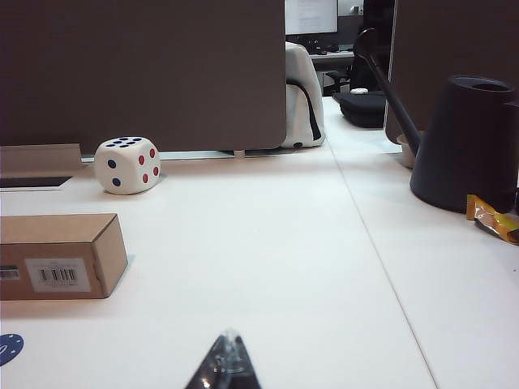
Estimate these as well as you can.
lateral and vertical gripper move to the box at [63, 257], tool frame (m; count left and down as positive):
[0.191, 0.160]
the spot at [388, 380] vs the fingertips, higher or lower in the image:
lower
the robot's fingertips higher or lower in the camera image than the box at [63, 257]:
lower
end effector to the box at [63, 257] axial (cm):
20.9
